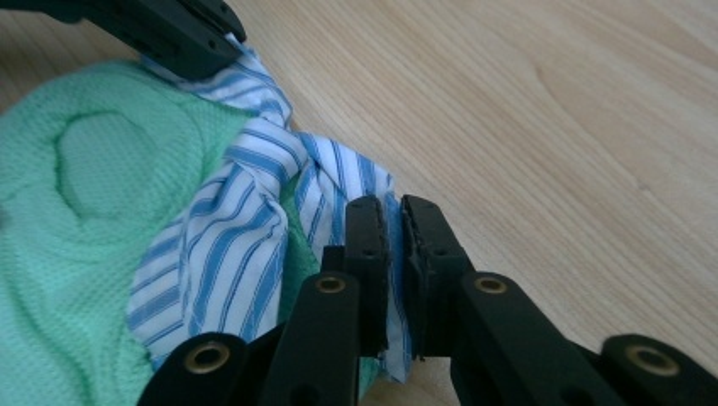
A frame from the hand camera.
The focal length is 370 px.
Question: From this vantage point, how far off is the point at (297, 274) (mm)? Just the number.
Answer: 97

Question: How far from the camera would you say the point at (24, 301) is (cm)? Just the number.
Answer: 9.4

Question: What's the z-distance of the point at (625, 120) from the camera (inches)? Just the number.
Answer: 5.3

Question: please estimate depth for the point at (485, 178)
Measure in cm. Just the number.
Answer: 13.0

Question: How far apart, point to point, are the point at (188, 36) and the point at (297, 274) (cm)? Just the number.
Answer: 8.5

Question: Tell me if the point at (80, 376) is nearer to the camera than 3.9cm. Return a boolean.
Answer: false

